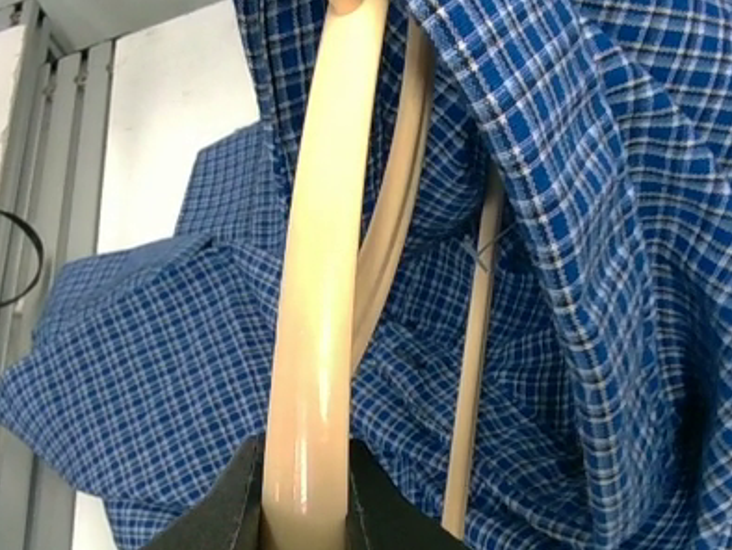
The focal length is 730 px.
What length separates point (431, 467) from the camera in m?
0.268

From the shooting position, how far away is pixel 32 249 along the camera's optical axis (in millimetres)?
485

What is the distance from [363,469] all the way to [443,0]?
82mm

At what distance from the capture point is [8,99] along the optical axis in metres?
0.561

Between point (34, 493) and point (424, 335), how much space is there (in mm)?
247

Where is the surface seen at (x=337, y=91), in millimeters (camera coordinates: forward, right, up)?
(122, -5, 29)

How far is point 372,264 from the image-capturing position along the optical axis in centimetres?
14.4

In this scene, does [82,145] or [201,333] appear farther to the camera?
[82,145]

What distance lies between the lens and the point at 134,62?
556 mm

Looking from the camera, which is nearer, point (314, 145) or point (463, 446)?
point (314, 145)

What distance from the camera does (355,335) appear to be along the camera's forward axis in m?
0.134

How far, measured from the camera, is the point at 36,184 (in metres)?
0.526

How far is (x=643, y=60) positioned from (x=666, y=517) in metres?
0.136

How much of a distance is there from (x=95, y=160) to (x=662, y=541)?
441mm

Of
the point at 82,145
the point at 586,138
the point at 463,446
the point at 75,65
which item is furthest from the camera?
the point at 75,65

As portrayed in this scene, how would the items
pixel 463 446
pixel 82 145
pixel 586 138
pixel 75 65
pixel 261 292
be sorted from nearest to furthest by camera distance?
pixel 586 138, pixel 463 446, pixel 261 292, pixel 82 145, pixel 75 65

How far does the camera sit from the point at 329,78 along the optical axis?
12.3 cm

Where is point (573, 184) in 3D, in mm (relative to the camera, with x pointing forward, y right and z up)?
(153, 41, 18)

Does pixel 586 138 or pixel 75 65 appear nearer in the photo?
pixel 586 138

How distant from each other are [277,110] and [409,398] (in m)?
0.142

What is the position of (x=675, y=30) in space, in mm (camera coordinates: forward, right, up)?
(183, 72, 57)

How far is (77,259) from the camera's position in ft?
1.541

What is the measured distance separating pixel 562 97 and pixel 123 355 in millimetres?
230
